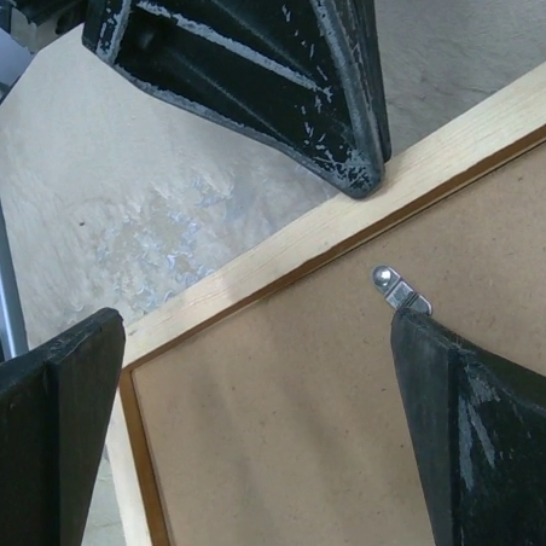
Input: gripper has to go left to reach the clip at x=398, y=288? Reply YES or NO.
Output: NO.
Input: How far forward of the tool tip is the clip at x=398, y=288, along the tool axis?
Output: That'd be 1.0 cm.
